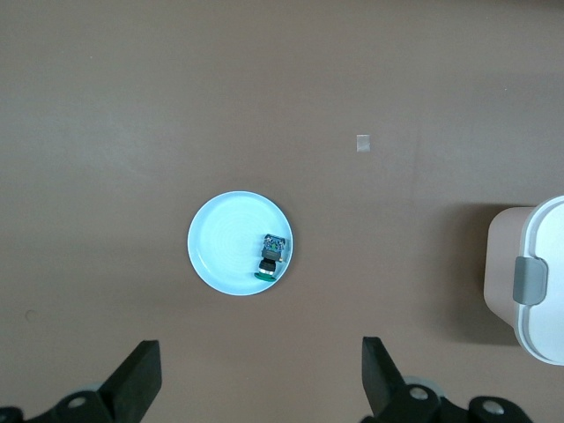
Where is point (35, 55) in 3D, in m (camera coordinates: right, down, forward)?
(-0.439, -0.281, 0.597)

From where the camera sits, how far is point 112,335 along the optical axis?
629 mm

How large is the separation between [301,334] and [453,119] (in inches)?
18.45

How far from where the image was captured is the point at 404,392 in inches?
4.16

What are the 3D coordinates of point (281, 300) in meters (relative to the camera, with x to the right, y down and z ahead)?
(-0.006, 0.155, 0.620)

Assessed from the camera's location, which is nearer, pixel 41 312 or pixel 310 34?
pixel 310 34

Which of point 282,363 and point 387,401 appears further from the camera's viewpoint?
point 282,363

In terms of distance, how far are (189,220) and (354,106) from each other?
1.164ft

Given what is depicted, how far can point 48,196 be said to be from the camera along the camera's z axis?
0.613 meters

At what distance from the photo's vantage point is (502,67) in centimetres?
58.8

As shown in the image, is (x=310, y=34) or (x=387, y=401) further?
(x=310, y=34)

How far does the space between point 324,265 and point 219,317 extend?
21.4cm

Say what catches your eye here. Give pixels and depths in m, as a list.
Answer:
- pale blue round plate [216, 256]: 0.613 m
- small blue-and-green switch [271, 256]: 0.584 m

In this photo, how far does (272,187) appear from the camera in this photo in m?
0.607

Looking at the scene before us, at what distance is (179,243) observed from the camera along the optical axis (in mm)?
616

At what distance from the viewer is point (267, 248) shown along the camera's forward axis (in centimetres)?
58.5

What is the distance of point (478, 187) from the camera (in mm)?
602

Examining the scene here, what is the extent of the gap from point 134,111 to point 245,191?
0.243 metres
